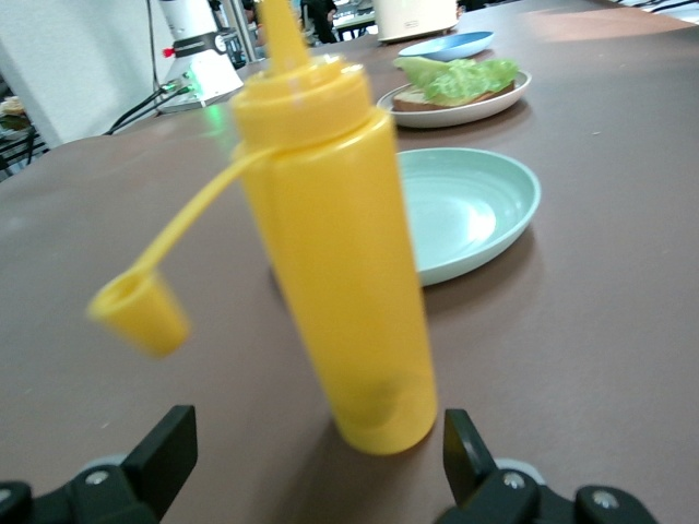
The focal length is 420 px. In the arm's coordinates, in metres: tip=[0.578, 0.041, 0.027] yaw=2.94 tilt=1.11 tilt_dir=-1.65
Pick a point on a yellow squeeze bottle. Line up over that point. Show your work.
Yellow squeeze bottle: pixel (333, 273)
Spot straight below the gripper: (344, 463)
Gap right in the picture ≈ 0.021 m, after correcting for the viewing angle (in raw pixels, the point is left of the landing spot)
Gap up in the picture ≈ -0.001 m
Picture right, in the arm's axes = (cos(yaw), sin(yaw)) = (cos(2.94), sin(2.94)) = (-0.980, 0.200)
Picture up, in the arm's axes = (-sin(yaw), cos(yaw)) = (-0.200, -0.980)
Move = gap right × picture right + gap up × picture up = 0.021 × (-0.980, 0.200) + (-0.001) × (-0.200, -0.980) = (-0.020, 0.005) m
Goal = tip + move = (0.578, 0.041) + (-0.020, 0.005) = (0.558, 0.046) m
Distance to move = √((-0.020)² + 0.005²) = 0.021 m
Lined up before moving (within 0.02 m)? 0.021 ≥ 0.02, so no
